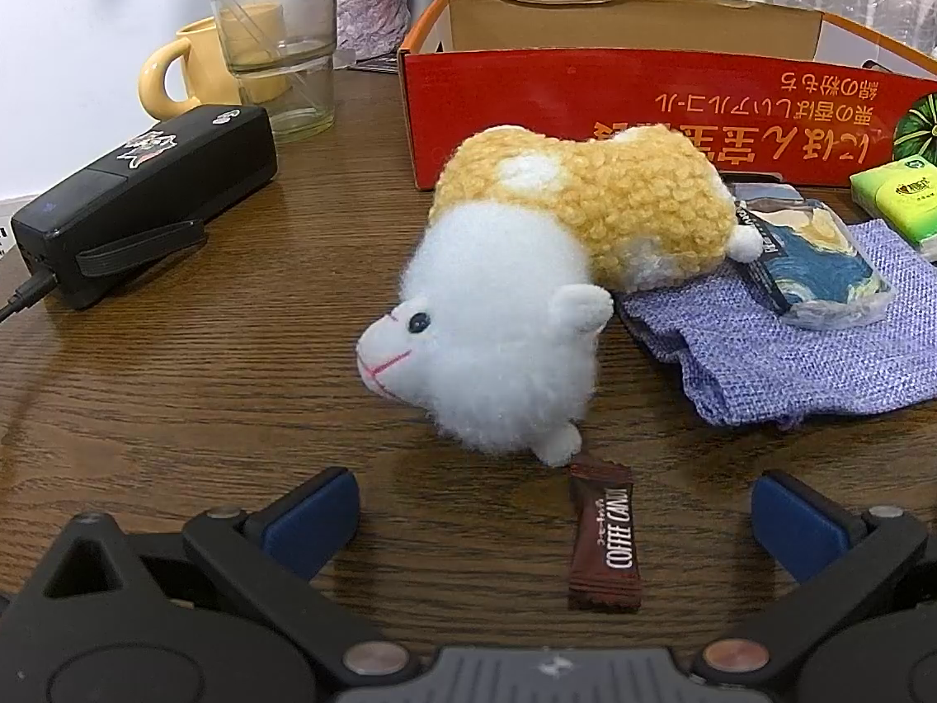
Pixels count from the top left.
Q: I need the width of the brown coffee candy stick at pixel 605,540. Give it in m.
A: 0.014 m
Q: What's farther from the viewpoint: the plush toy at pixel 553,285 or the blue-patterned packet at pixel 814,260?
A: the blue-patterned packet
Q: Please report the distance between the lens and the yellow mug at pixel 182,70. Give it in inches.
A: 15.7 in
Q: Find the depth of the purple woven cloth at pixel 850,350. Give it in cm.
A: 18.6 cm
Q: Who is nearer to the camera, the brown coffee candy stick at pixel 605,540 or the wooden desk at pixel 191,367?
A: the brown coffee candy stick
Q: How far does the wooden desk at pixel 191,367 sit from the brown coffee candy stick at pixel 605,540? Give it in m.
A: 0.153 m
